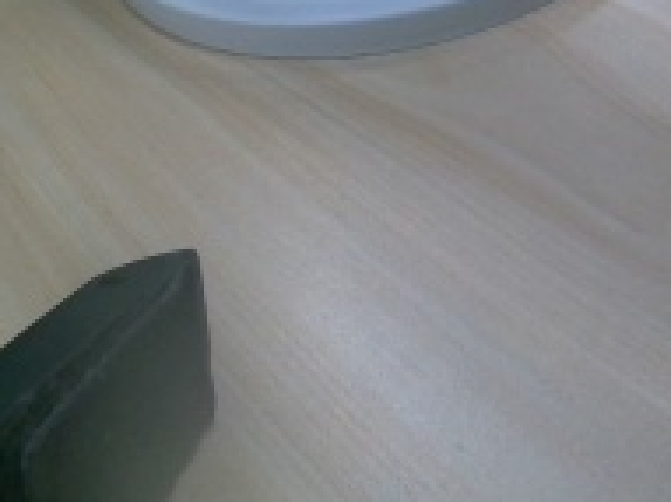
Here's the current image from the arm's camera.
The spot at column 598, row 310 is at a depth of 15.1 cm.
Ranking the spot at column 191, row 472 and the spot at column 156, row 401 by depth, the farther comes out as the spot at column 191, row 472.
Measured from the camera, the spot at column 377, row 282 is 17.1 cm away.
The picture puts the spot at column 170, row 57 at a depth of 24.0 cm.
